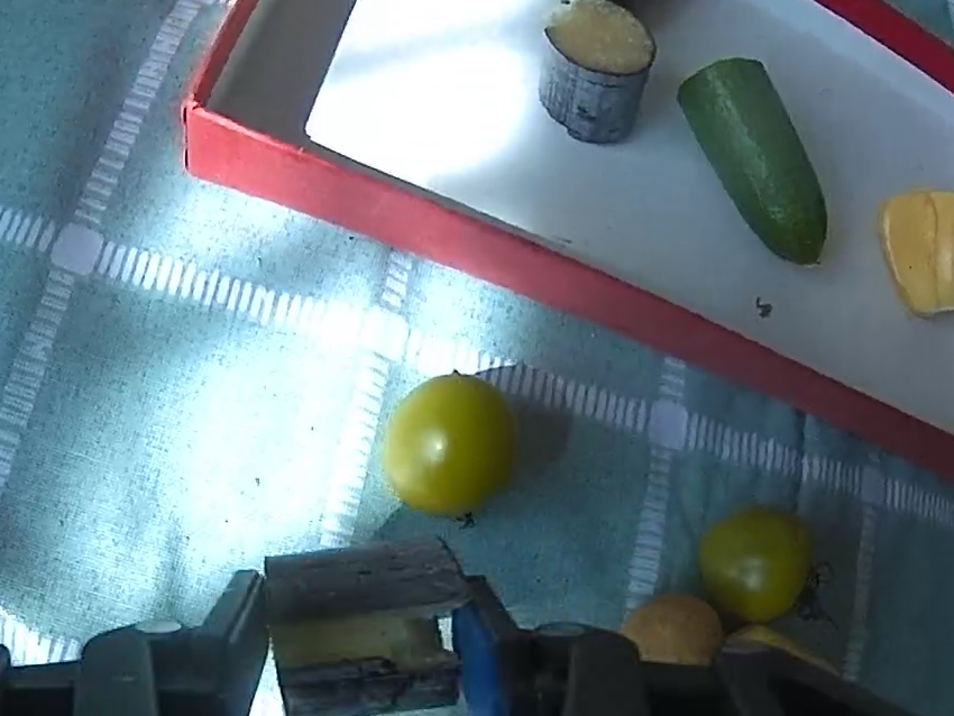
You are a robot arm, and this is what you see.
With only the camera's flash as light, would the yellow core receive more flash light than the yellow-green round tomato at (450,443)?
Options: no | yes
yes

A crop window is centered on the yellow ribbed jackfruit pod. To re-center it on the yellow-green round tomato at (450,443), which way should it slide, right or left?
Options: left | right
left

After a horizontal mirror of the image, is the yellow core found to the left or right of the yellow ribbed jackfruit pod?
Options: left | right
right

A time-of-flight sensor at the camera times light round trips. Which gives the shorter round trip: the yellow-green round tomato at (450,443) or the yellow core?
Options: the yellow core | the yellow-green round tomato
the yellow core

